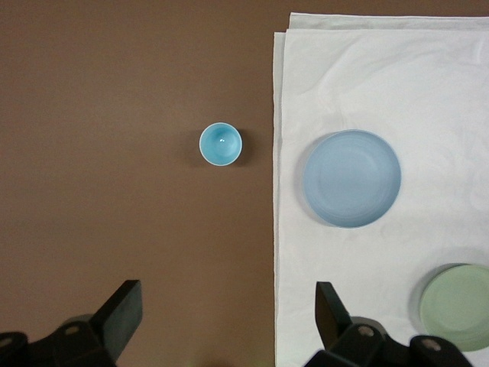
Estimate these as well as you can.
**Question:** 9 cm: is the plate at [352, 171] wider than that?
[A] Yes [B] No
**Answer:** [A] Yes

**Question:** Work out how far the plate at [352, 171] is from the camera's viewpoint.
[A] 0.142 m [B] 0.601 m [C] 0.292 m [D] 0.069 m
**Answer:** [B] 0.601 m

